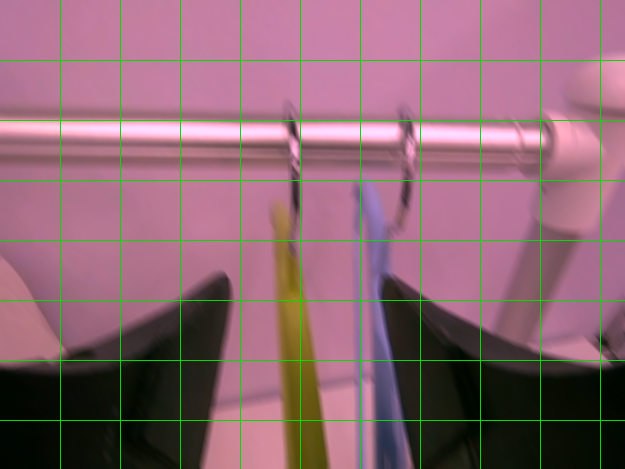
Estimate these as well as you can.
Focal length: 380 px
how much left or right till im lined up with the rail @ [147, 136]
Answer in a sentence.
To line the gripper up with the rail @ [147, 136], it needs to move 54 millimetres to the left.

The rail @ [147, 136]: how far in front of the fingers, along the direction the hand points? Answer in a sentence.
In the gripper's forward direction, the gap from the tips to the rail @ [147, 136] measures 25 millimetres.

